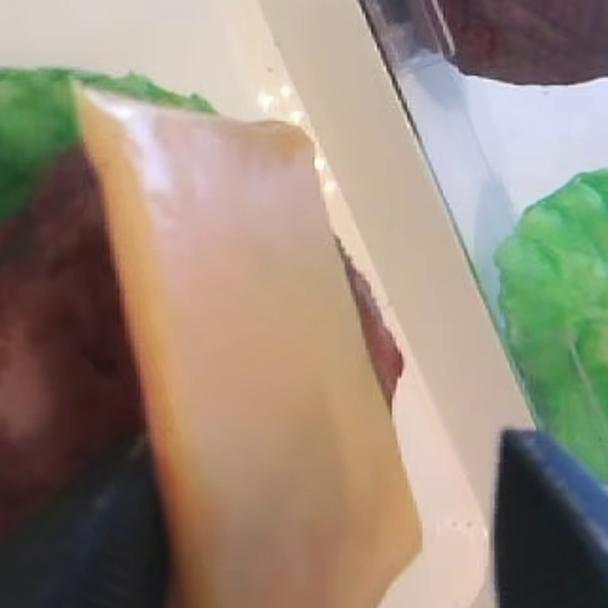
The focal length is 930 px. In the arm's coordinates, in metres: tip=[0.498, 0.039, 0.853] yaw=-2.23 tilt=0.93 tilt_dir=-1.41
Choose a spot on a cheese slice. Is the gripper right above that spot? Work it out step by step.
Cheese slice: at (250, 408)
Going straight down, the gripper lands at: (303, 466)
Error right in the image: about -0.011 m
Error up in the image: about 0.007 m
Image right, in the arm's axes = (cos(yaw), sin(yaw)) = (cos(-2.23), sin(-2.23)) = (-0.612, -0.790)
Image up, in the arm's axes = (-sin(yaw), cos(yaw)) = (0.790, -0.612)
Move = error right * image right + error up * image up = -0.011 * (-0.612, -0.790) + 0.007 * (0.790, -0.612) = (0.012, 0.004) m
Target = tip + move = (0.498, 0.039) + (0.012, 0.004) = (0.510, 0.043) m
Distance to move = sqrt(0.012^2 + 0.004^2) = 0.013 m
Lined up (within 0.02 m)? 0.013 < 0.02, so yes
